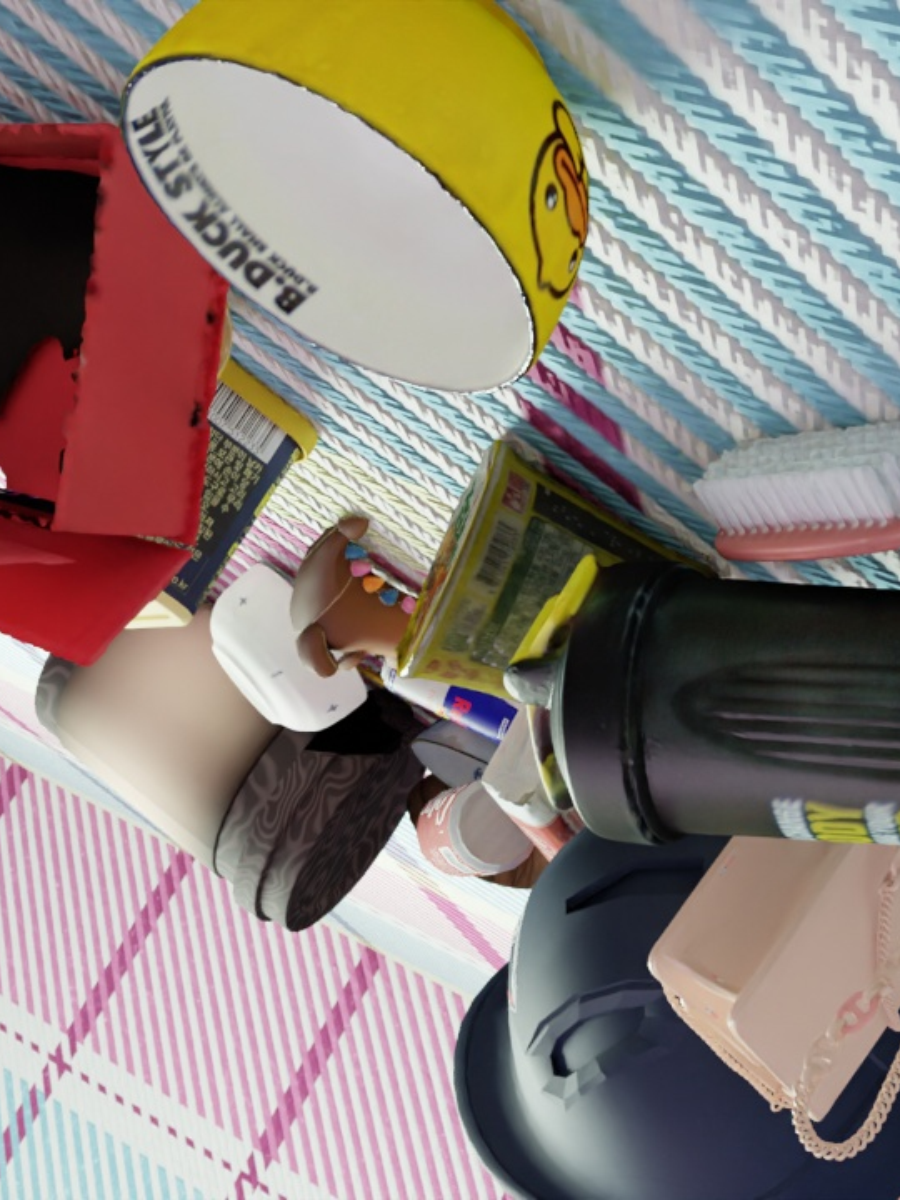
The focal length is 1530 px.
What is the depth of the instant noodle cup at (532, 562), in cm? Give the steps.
Opposite edges: (542, 462), (397, 673)
Real span ≈ 9.9 cm
Span in pixels = √((542 - 397)² + (673 - 462)²) = 256 px
Depth = focal length × real span / span in pixels = 1530 × 9.9 / 256 = 59.2 cm
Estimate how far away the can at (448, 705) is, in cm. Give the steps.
Opposite edges: (381, 668), (510, 724)
Real span ≈ 8.0 cm
Span in pixels = √((510 - 381)² + (724 - 668)²) = 141 px
Depth = focal length × real span / span in pixels = 1530 × 8.0 / 141 = 86.8 cm
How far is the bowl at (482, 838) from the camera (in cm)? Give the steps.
Opposite edges: (425, 779), (526, 889)
Real span ≈ 9.9 cm
Span in pixels = √((526 - 425)² + (889 - 779)²) = 149 px
Depth = focal length × real span / span in pixels = 1530 × 9.9 / 149 = 101.7 cm
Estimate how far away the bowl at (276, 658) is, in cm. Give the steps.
Opposite edges: (227, 587), (332, 725)
Real span ≈ 10.3 cm
Span in pixels = √((332 - 227)² + (725 - 587)²) = 173 px
Depth = focal length × real span / span in pixels = 1530 × 10.3 / 173 = 91.1 cm
